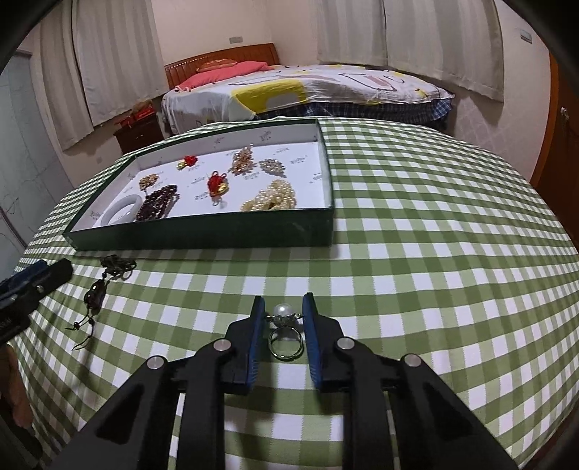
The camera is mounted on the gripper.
> Please tell me the depth of the spot at <281, 185> as seen from the camera.
Roughly 18.3cm.
> I want to know how far the spot at <218, 252> is from the camera.
About 16.9cm.
> am i right that the spot at <237, 194> is further from camera than the green-and-white checked cloth seen at <434, 253>
yep
> Say the depth of the spot at <260, 375>.
Its depth is about 10.4cm.
> how far between the green-and-white checked cloth seen at <434, 253> and the spot at <162, 150>
~40.2cm
